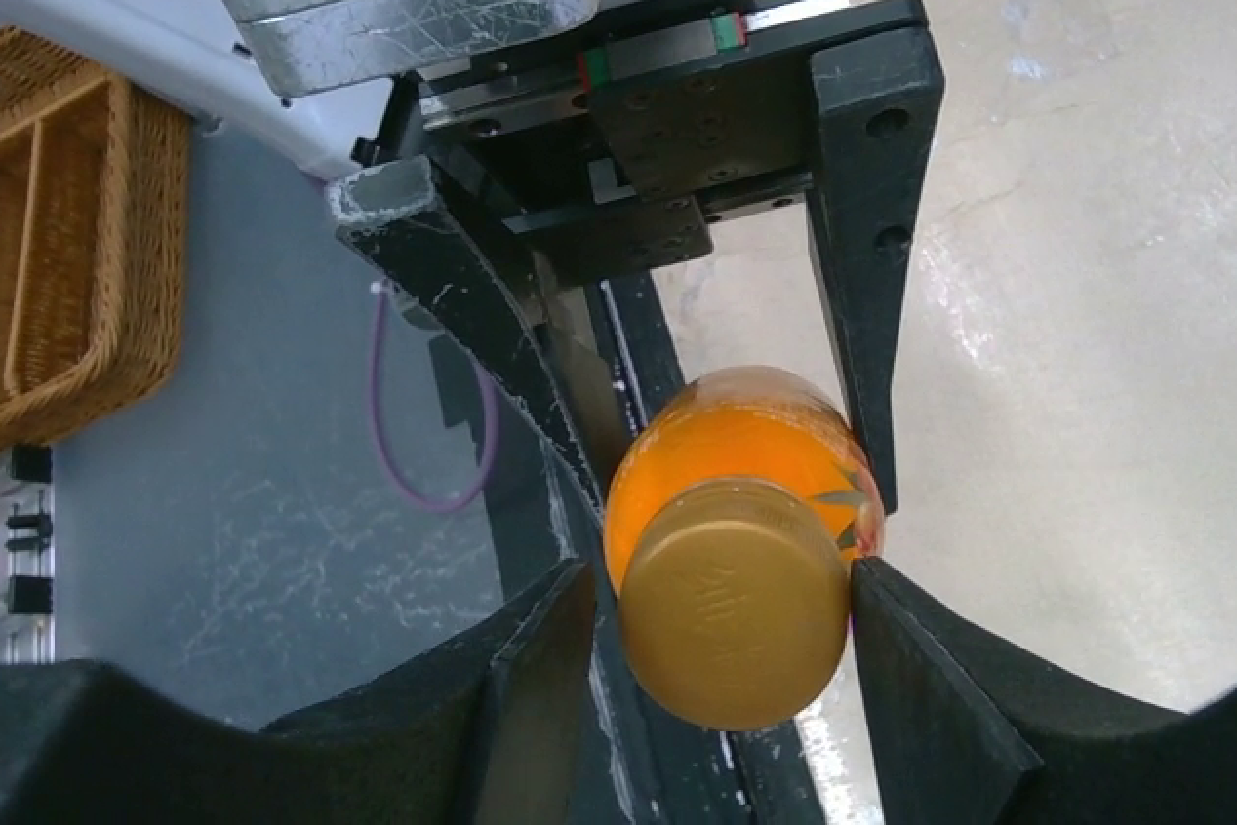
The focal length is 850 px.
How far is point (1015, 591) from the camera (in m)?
0.41
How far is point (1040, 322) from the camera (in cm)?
43.7
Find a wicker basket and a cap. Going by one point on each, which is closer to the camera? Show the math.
Wicker basket: pixel (39, 201), depth: about 69.1 cm
Cap: pixel (734, 605), depth: about 14.1 cm
Compare the depths: 14.1 < 69.1
Answer: cap
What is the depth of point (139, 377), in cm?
63.8
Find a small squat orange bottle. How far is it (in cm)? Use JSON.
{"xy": [746, 511], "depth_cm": 14.1}
